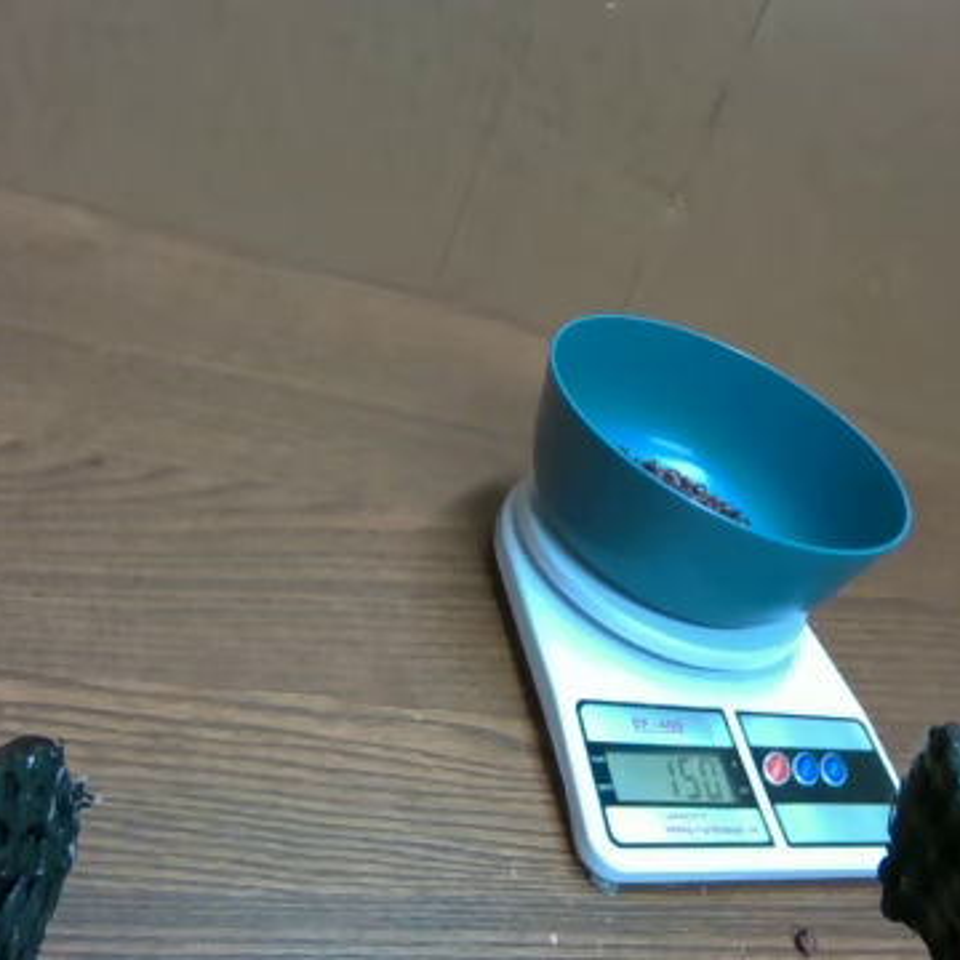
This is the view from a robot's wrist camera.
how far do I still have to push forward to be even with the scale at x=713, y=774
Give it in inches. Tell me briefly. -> 6.7 inches from the fingertips.
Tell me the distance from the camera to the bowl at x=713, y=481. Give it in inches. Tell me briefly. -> About 17.7 inches from the camera.
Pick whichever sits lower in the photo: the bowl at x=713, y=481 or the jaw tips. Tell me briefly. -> The jaw tips are lower in the photo.
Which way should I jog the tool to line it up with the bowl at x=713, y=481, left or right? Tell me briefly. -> Confirmed: right.
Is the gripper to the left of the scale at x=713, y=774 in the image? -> Yes.
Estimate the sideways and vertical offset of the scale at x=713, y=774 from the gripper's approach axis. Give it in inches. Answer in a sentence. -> Go 3.1 inches right and 6.6 inches down.
